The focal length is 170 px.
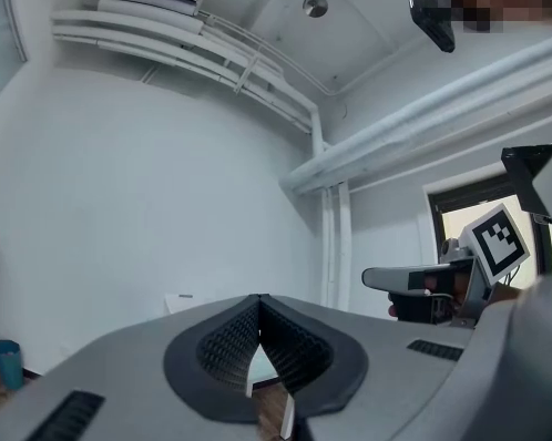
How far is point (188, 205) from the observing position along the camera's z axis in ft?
3.699

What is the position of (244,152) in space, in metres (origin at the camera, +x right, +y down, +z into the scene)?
(-0.295, -0.656, 1.507)

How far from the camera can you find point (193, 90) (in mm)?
1264

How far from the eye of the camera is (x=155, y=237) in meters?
0.954

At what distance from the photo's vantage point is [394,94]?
1.172 meters

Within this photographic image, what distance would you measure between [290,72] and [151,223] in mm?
2100

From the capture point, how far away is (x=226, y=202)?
4.325 ft

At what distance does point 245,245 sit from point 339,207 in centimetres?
88.7

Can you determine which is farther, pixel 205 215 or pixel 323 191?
pixel 323 191

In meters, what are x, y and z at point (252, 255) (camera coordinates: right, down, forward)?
(-0.197, 0.295, 1.380)

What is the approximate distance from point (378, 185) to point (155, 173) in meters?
1.825

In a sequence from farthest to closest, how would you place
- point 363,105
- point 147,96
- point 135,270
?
1. point 363,105
2. point 147,96
3. point 135,270

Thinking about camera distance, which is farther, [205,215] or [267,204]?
[267,204]

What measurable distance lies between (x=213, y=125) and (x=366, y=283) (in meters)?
1.647

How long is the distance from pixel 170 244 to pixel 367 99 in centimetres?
223.1

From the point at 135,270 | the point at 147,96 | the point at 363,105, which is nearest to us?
the point at 135,270

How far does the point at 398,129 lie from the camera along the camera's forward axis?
84.5 cm

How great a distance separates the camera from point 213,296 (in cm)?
112.7

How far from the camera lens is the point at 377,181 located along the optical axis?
4.570ft

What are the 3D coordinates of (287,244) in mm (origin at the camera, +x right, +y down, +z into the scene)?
(115, 233, 1632)

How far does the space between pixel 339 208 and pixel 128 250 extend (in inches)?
65.55

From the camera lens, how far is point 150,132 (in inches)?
39.16

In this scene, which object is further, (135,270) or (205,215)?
(205,215)
